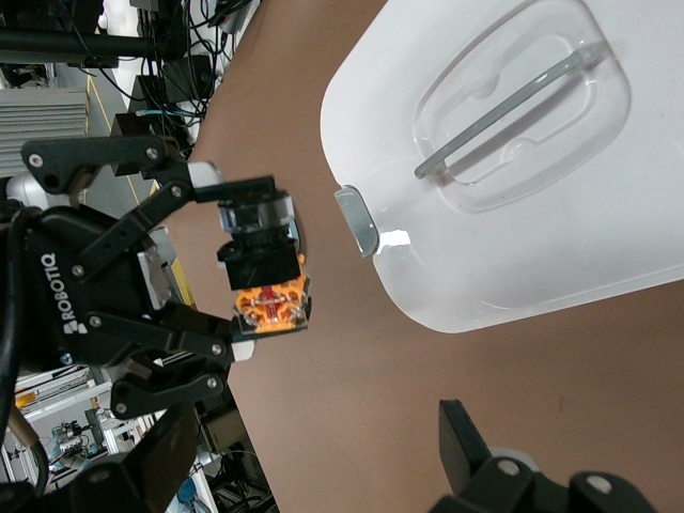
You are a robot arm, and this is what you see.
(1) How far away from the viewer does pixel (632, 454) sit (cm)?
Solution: Approximately 39.0 cm.
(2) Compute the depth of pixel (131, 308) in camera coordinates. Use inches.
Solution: Looks like 8.4 in.
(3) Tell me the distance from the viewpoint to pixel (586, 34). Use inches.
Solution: 8.2 in.
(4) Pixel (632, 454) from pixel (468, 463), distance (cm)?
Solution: roughly 38.8 cm
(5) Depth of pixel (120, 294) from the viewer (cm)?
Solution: Maybe 21.1 cm.
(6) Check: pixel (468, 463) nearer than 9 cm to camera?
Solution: No
